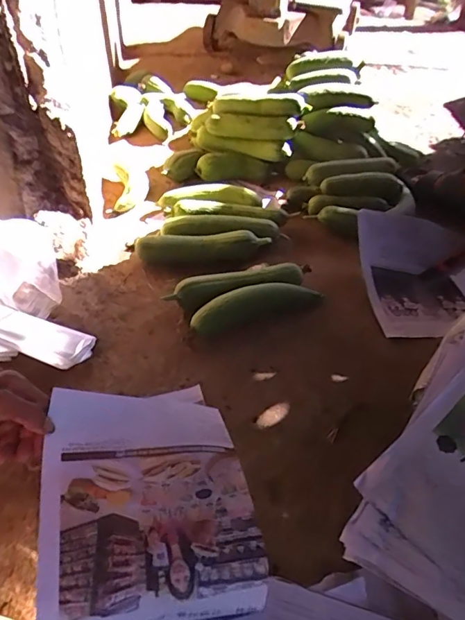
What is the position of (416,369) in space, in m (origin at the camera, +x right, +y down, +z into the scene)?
(0.267, 0.086, 0.683)

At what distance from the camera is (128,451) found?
1.601 ft

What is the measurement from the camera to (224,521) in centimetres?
45.2

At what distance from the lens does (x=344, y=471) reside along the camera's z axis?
1.853 feet

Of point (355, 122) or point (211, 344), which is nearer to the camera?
point (211, 344)

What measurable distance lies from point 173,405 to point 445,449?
12.32 inches

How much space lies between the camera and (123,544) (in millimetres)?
416

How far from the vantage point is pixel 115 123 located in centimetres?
121.1

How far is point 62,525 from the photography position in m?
0.414

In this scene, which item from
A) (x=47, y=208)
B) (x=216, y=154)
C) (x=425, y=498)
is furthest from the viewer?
(x=216, y=154)

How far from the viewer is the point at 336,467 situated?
1.872 ft

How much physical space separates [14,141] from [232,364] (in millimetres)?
489

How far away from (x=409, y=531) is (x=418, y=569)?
35mm

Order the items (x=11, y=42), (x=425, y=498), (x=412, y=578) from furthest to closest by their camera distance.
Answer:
(x=11, y=42) > (x=425, y=498) > (x=412, y=578)

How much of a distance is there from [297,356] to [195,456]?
249 millimetres

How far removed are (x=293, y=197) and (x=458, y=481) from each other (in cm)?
65.2

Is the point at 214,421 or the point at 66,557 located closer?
the point at 66,557

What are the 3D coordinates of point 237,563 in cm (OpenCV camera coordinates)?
(0.4, 23.1, 42.9)

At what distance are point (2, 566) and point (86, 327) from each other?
1.131 feet

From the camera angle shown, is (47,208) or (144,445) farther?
(47,208)

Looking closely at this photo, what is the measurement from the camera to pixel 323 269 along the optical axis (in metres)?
0.848

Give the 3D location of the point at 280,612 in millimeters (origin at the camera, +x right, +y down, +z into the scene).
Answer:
(47, 293, 456)

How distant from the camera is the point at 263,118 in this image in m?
1.002
